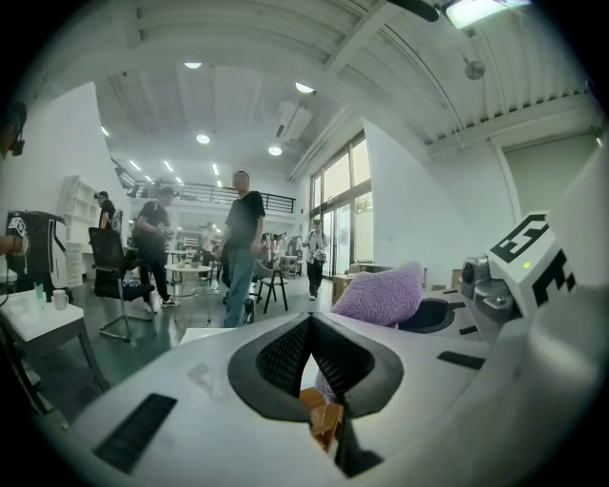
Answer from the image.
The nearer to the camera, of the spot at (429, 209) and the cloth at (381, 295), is the cloth at (381, 295).
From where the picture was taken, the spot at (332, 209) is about 4.44 m away.
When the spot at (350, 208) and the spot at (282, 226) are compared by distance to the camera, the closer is the spot at (350, 208).
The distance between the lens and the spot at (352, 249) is 3.56 m.
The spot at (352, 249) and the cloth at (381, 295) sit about 3.64 m from each other.
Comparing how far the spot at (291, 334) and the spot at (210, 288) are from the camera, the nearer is the spot at (291, 334).
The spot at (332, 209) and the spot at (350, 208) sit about 0.81 m from each other.
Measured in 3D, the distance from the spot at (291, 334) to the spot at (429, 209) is 2.54 m.
